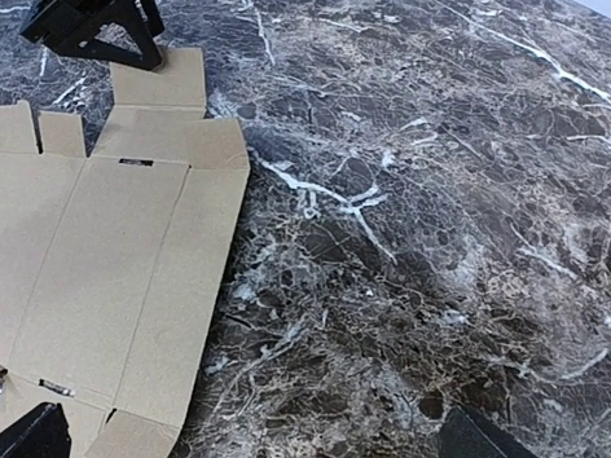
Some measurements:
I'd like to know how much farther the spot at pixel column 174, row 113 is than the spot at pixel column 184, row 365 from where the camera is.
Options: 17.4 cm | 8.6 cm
8.6 cm
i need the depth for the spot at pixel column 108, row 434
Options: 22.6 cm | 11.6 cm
22.6 cm
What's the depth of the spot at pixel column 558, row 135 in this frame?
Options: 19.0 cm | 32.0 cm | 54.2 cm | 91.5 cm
32.0 cm
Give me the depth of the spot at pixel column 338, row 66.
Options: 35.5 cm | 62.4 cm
35.5 cm
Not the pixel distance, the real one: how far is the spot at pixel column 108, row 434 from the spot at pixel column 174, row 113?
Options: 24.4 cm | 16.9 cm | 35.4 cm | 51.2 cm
24.4 cm
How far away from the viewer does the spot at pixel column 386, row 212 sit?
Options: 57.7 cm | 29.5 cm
29.5 cm
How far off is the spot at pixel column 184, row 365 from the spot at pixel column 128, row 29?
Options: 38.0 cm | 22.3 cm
22.3 cm
